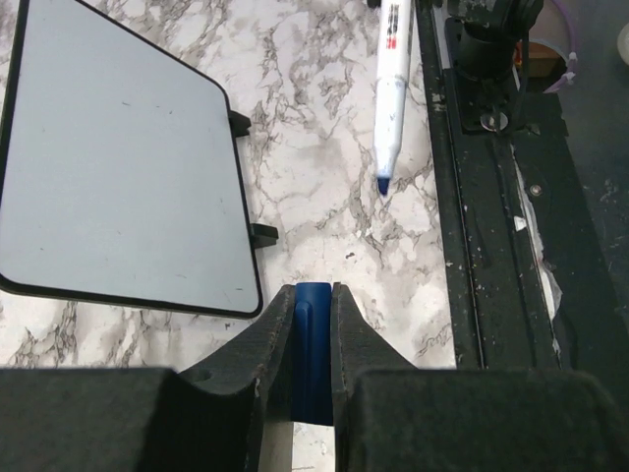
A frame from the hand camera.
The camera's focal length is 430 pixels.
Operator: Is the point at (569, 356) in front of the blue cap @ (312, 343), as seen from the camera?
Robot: nope
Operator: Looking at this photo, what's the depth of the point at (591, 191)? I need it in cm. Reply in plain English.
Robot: The point at (591, 191) appears at a camera distance of 41.8 cm.
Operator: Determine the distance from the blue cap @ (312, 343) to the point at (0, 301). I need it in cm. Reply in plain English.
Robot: The segment joining the blue cap @ (312, 343) and the point at (0, 301) has a length of 47.2 cm.
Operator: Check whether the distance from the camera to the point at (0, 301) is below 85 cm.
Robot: yep
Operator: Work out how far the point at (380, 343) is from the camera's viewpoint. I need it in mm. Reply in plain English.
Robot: Looking through the camera, the point at (380, 343) is about 91 mm away.
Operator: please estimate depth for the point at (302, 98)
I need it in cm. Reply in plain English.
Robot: The range from the camera to the point at (302, 98) is 53.9 cm.
